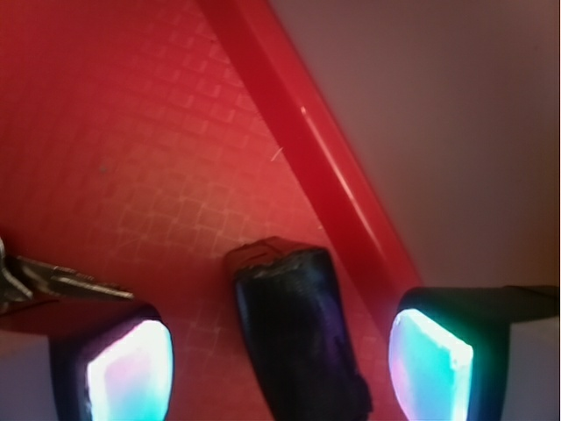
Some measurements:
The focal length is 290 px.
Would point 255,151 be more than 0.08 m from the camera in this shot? Yep.
